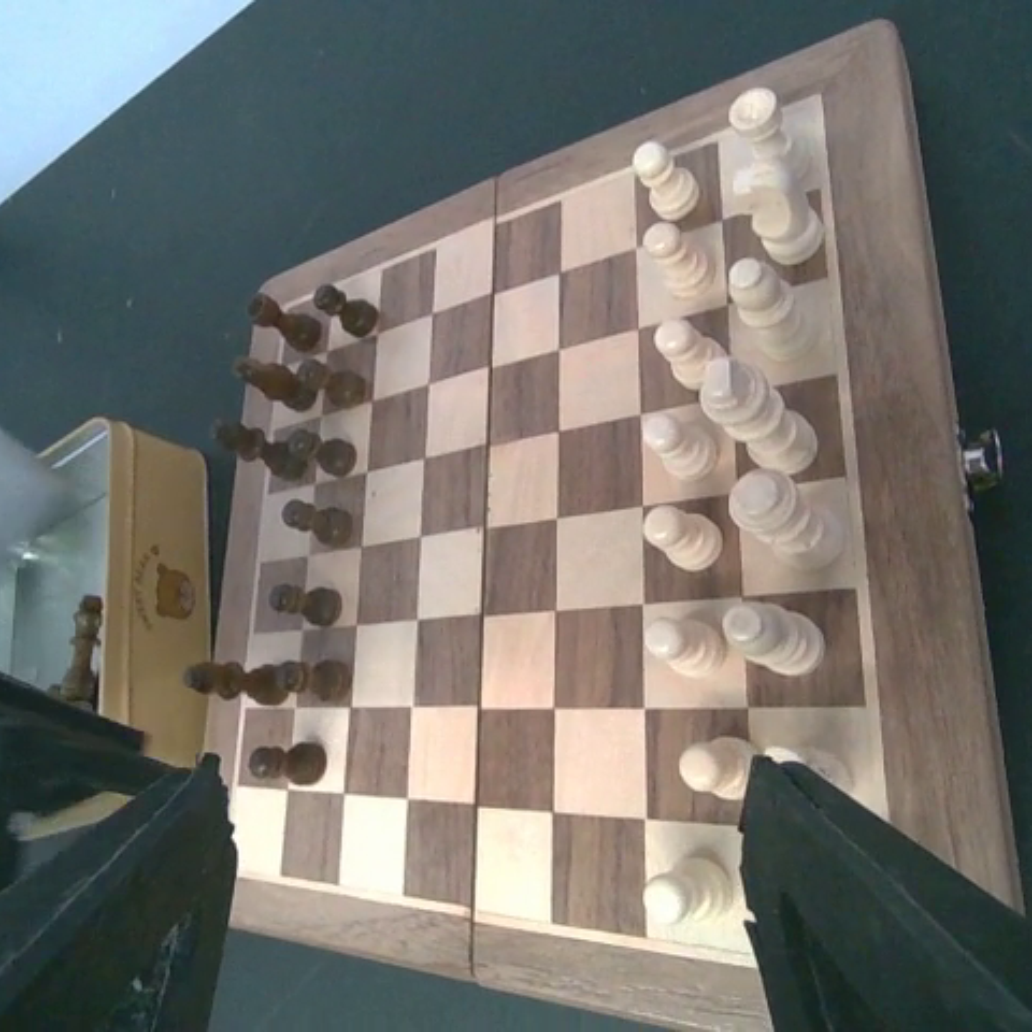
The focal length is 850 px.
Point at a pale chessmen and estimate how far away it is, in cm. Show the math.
Location: (740, 403)
Edges: (735, 439), (779, 395)
Size in the image = √((779 - 735)² + (439 - 395)²) = 62 px
Actual size ≈ 1.5 cm
Distance from the camera = focal length · actual size / size in the image = 850 · 1.5 / 62 = 20.6 cm
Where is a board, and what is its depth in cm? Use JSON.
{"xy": [486, 826], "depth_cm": 26.3}
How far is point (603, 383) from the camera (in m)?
0.279
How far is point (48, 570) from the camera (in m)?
0.513
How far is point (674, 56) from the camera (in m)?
0.327
